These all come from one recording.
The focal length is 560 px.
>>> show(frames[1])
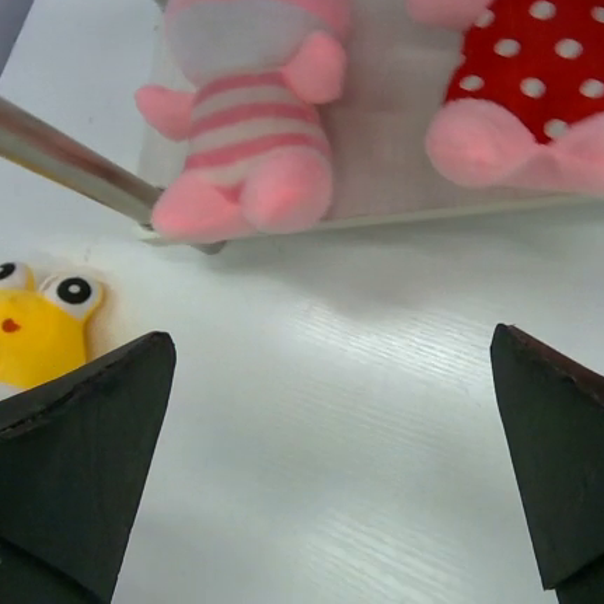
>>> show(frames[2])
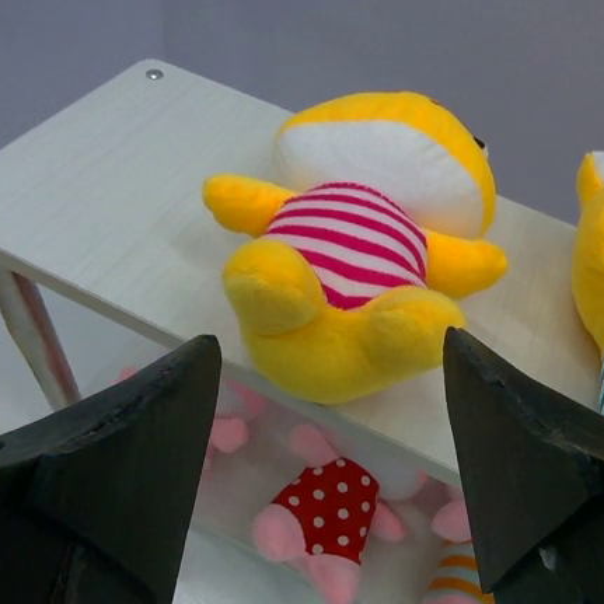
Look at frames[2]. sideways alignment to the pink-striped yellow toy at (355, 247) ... right by 0.8 cm
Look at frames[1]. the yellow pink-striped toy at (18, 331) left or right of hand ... left
